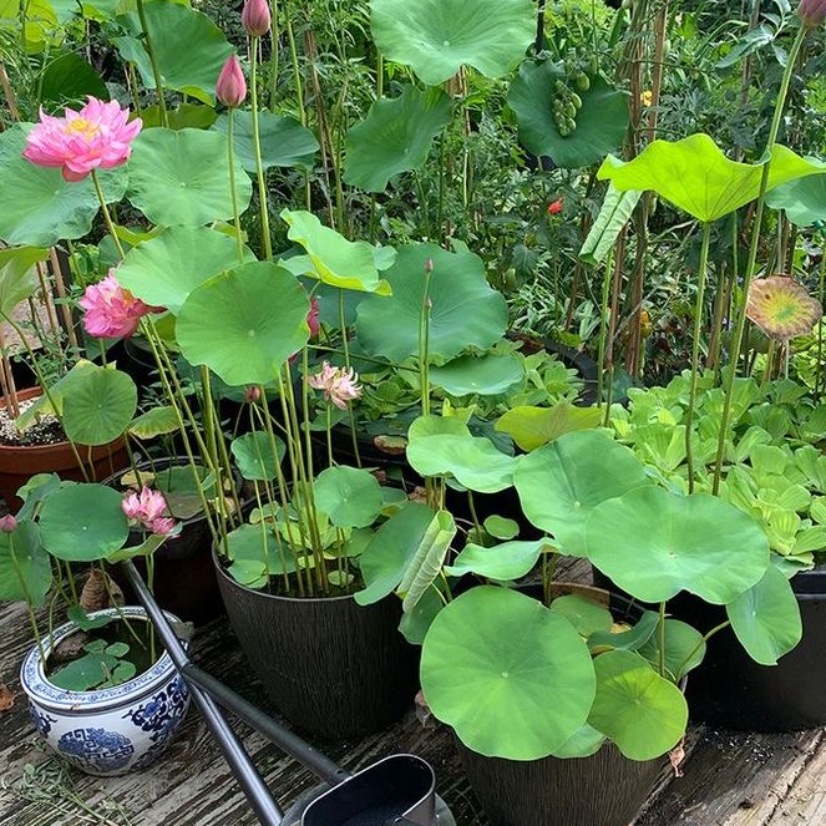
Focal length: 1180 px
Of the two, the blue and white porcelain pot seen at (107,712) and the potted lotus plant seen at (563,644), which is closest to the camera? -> The potted lotus plant
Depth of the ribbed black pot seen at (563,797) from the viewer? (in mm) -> 1880 mm
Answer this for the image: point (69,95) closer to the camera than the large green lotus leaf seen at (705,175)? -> No
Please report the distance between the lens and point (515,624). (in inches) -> 67.5 in
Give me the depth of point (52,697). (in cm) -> 210.7 cm
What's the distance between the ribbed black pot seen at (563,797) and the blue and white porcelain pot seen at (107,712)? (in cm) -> 81.8 cm
